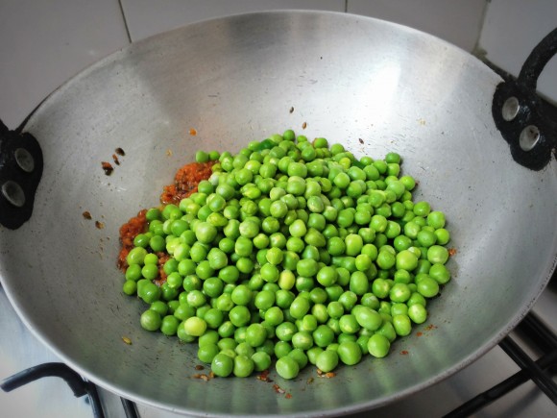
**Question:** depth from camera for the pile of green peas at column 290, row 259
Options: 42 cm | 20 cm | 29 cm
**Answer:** 29 cm

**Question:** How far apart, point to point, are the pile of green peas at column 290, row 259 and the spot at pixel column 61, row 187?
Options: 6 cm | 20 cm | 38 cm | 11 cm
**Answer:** 11 cm

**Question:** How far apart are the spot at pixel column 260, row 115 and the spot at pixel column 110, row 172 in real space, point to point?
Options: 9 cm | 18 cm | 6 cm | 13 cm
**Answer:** 9 cm

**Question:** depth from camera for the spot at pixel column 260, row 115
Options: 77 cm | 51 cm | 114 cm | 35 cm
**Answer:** 35 cm

